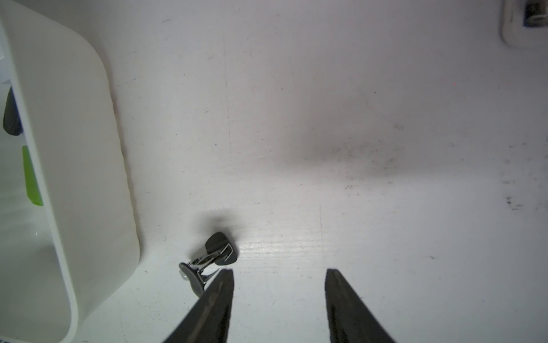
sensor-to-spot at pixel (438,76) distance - 12.2 cm
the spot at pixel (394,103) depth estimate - 12.9 cm
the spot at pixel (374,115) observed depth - 13.3 cm
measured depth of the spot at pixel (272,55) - 13.8 cm
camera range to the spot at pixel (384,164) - 13.7 cm
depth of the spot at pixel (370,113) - 13.3 cm
